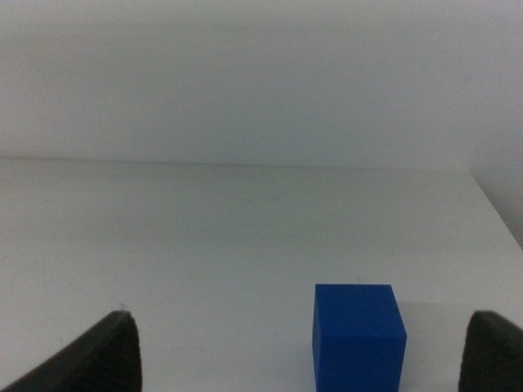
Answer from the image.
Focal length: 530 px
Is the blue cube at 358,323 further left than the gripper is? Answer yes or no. no
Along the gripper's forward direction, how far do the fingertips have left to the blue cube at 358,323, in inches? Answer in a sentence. The axial distance from the jaws to the blue cube at 358,323 is 6.7 in.
